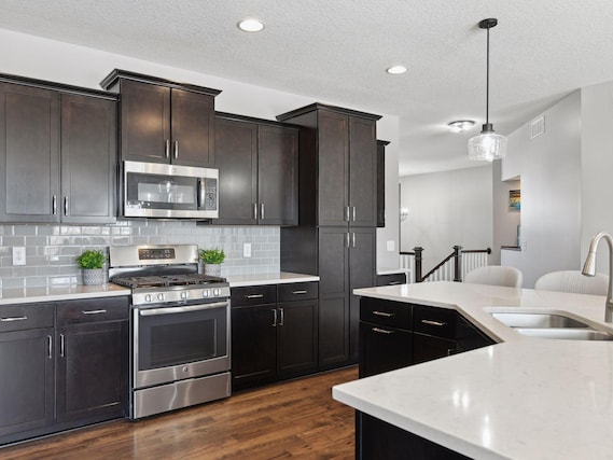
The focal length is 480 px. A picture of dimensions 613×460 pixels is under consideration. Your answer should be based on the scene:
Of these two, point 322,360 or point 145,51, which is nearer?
point 145,51

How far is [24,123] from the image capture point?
10.2 ft

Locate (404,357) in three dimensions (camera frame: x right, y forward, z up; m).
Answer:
(0.59, 2.91, -0.76)

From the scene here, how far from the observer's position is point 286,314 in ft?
13.4

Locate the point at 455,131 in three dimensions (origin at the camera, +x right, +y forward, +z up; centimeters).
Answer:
(203, 662, 134)

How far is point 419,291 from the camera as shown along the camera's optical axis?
3.05m

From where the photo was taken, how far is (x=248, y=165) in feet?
13.9

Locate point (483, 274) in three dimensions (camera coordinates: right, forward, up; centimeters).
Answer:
(130, 357, -32)

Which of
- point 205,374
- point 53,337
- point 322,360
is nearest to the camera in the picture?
point 53,337

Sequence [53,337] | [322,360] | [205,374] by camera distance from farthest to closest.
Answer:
[322,360] → [205,374] → [53,337]

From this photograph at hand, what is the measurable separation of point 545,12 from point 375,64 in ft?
4.41

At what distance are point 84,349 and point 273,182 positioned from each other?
6.97ft

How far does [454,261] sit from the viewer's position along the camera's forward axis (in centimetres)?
920

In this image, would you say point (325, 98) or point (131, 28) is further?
point (325, 98)

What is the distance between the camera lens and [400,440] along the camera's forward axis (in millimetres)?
1204

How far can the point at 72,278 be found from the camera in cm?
354

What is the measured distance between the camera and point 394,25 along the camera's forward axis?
3276 millimetres

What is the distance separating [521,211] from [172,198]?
188 inches

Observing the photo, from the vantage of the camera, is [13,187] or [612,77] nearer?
[13,187]

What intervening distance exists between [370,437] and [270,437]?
188cm

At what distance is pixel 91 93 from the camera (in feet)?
11.0

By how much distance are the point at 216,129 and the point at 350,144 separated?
1.30 m

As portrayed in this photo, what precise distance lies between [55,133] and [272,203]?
1.86 metres
